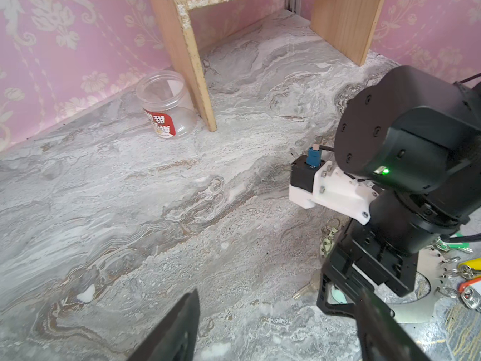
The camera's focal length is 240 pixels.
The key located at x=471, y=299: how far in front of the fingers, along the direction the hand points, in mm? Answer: 139
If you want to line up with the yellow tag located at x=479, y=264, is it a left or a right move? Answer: right
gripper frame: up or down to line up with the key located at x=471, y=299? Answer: down
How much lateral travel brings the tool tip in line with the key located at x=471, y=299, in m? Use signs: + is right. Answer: +0.253
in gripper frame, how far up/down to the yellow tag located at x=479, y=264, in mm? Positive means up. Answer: -174
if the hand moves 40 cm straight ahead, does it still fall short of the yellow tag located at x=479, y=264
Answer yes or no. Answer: no
